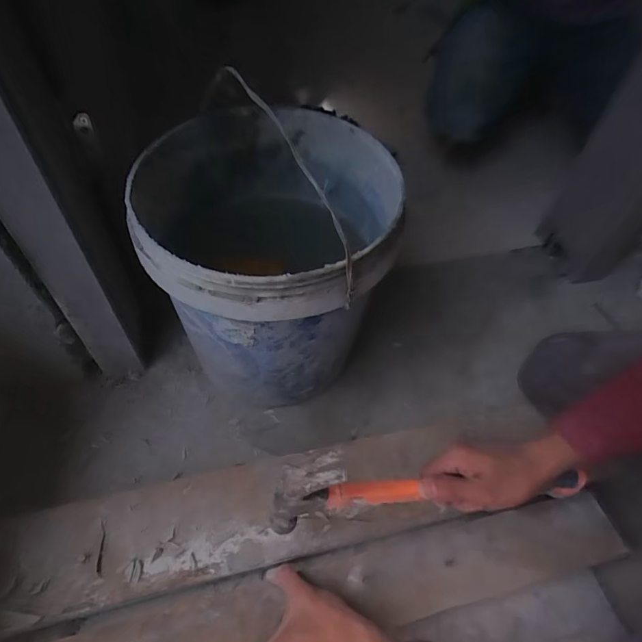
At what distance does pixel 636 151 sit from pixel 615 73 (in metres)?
0.538

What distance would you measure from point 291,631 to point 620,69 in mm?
1283

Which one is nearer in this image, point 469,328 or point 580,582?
point 580,582

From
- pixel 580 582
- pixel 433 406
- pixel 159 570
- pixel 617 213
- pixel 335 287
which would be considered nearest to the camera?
pixel 335 287

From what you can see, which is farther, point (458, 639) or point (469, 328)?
point (469, 328)

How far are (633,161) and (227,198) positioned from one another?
0.609 metres

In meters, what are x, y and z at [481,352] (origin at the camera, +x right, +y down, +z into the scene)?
(0.275, 0.055, 0.745)

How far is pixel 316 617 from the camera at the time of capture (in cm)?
40.5

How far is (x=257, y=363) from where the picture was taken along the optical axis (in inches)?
20.84

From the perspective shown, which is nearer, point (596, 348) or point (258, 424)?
point (596, 348)

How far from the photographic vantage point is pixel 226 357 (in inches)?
20.80

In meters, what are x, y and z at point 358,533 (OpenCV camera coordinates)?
(0.044, 0.253, 0.502)

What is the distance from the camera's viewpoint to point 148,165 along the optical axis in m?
0.502

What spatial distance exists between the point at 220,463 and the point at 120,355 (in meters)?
0.219

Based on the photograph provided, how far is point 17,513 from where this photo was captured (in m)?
0.486

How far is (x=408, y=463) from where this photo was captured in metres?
0.565

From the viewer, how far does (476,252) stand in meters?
0.919

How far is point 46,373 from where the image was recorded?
58.8 centimetres

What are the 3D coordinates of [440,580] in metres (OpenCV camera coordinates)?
(0.131, 0.287, 0.469)

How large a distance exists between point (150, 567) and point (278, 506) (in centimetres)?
19.3

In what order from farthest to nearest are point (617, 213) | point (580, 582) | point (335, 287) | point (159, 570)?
point (617, 213) → point (580, 582) → point (159, 570) → point (335, 287)

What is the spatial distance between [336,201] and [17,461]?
0.554 meters

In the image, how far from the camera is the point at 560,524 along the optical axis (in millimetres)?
517
